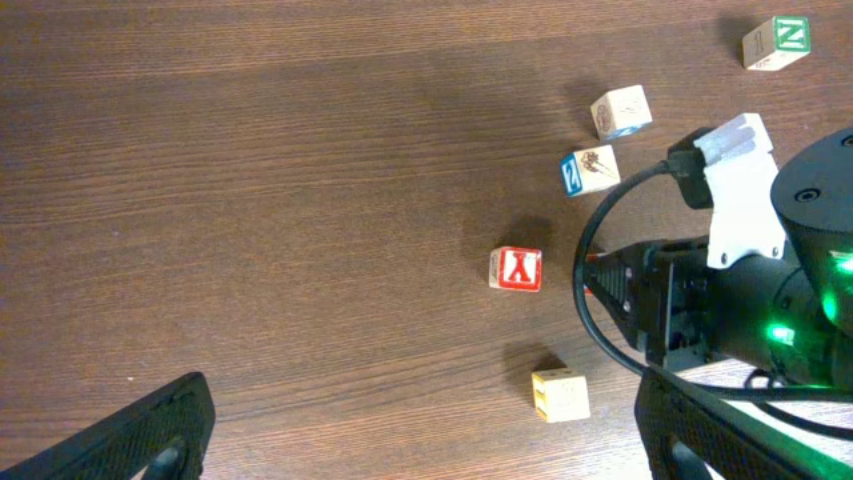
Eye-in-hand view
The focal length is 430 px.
If I rotate the picture 90 degrees clockwise, is the gripper below or above the pale block located at (777, 44)? above
If a gradient fades the image to black at its bottom edge, which of the pale block located at (777, 44) or the red-faced cube located at (516, 262) would be dimmed more? the red-faced cube
Reading the photo right to left like a line of Arabic text, do you come to the pale block located at (777, 44) before or after the photo's centre? before
